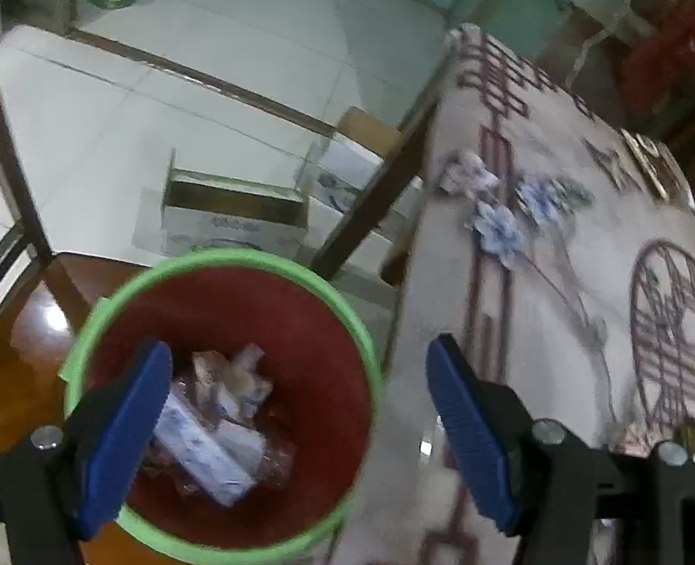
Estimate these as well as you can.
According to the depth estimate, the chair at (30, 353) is 48.3 cm from the camera.
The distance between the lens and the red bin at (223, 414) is 46.8 cm.
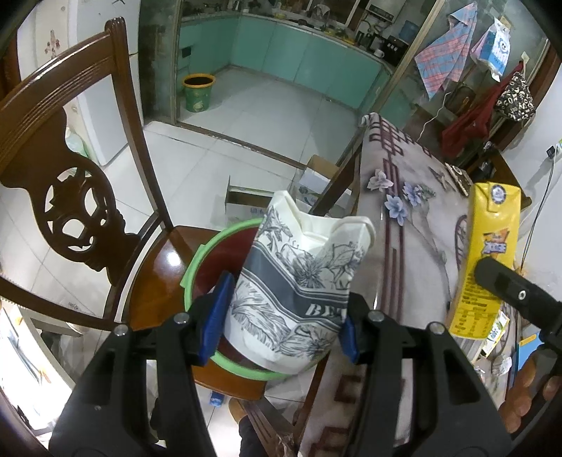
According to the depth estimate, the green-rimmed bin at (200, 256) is 30.0 cm from the camera.
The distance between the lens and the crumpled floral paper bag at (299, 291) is 8.7 cm.
